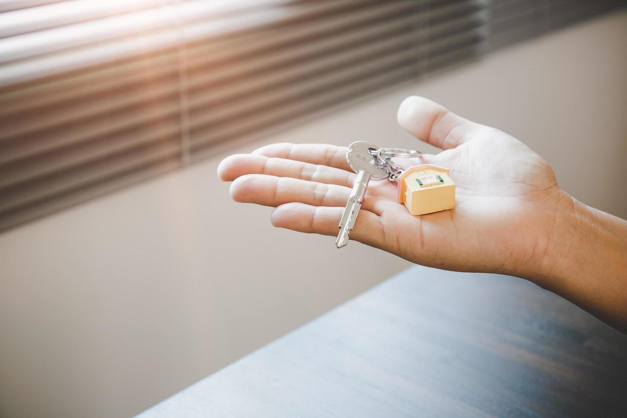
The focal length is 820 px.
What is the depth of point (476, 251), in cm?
41.7
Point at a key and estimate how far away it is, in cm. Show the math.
Location: (364, 176)
Opposite edges: (340, 248), (370, 143)
Span in pixels = sqrt((370 - 340)^2 + (248 - 143)^2) = 109 px
Actual span: about 5.8 cm
Distance from the camera = focal length * actual span / span in pixels = 820 * 5.8 / 109 = 43.6 cm
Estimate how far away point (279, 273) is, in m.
0.59
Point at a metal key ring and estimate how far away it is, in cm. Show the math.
Location: (396, 153)
Opposite edges: (377, 153), (421, 152)
Span in pixels = sqrt((421 - 377)^2 + (153 - 152)^2) = 44 px
Actual span: about 2.5 cm
Distance from the camera = focal length * actual span / span in pixels = 820 * 2.5 / 44 = 46.6 cm
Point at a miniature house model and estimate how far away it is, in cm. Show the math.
Location: (426, 189)
Opposite edges: (398, 186), (454, 192)
Span in pixels = sqrt((454 - 398)^2 + (192 - 186)^2) = 56 px
Actual span: about 2.9 cm
Distance from the camera = focal length * actual span / span in pixels = 820 * 2.9 / 56 = 42.5 cm
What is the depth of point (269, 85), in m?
0.55
